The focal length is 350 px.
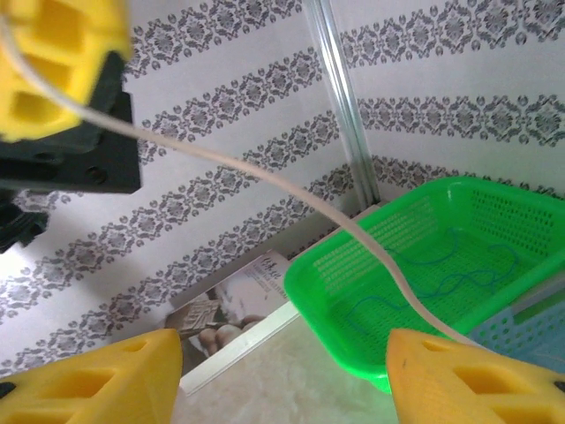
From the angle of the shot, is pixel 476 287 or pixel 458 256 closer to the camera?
pixel 476 287

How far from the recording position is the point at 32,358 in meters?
0.629

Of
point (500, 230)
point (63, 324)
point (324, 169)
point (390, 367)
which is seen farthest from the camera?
point (324, 169)

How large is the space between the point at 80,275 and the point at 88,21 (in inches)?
26.01

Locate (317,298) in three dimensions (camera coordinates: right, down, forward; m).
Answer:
(0.057, 0.136, 0.574)

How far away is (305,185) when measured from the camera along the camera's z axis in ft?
2.633

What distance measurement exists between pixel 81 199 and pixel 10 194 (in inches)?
20.01

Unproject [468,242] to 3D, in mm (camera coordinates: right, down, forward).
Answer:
(317, 46, 590)

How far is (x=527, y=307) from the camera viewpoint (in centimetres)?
38.2

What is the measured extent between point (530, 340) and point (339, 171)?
0.517 metres

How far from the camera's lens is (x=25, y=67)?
0.237 ft

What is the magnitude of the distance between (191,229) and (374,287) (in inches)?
14.62

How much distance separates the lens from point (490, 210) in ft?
1.832

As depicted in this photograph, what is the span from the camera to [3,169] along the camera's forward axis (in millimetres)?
102

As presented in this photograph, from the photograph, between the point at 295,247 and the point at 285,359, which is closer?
the point at 285,359

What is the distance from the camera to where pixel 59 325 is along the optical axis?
0.635 meters

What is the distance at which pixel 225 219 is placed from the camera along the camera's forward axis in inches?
28.72
